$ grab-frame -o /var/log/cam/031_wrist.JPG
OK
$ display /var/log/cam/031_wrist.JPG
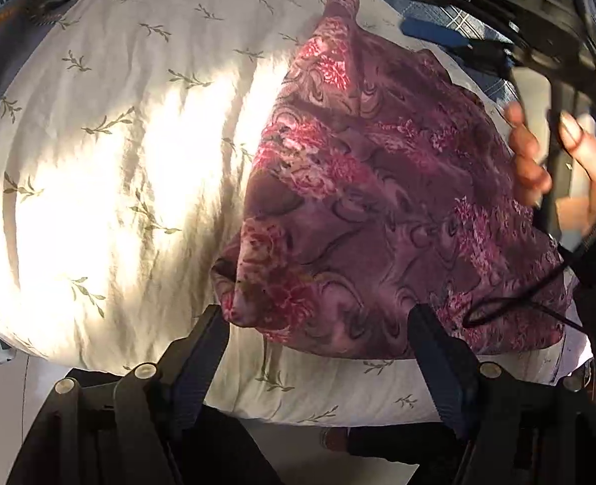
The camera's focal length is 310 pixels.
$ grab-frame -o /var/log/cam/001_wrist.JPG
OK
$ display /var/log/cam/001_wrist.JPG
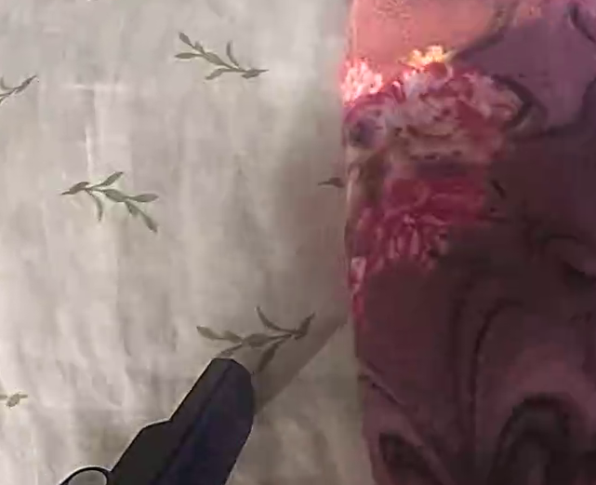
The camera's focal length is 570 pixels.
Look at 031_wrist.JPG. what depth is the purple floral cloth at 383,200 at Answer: 6.2 inches.
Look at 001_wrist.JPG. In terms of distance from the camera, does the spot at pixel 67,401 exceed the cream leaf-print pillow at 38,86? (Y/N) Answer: N.
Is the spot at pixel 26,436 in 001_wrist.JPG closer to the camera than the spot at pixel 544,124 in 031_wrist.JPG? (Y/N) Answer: Y.
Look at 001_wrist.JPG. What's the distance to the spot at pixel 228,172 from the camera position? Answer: 5.2 inches.
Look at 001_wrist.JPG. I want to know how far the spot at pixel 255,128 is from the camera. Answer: 5.3 inches.
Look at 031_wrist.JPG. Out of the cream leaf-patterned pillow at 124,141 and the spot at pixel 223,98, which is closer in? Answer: The cream leaf-patterned pillow at 124,141.
